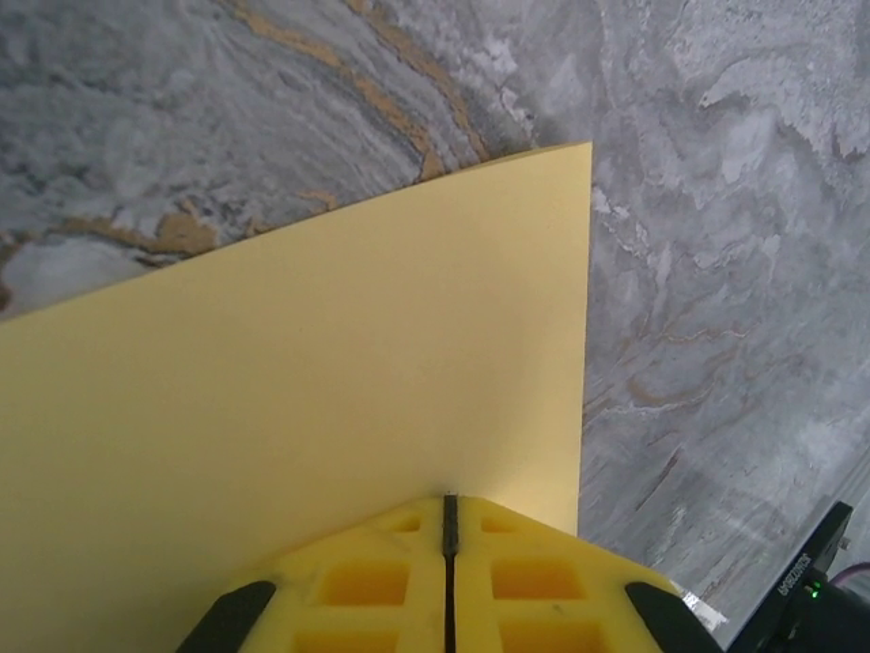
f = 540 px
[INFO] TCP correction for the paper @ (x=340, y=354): left: 1.4 cm, up: 3.9 cm
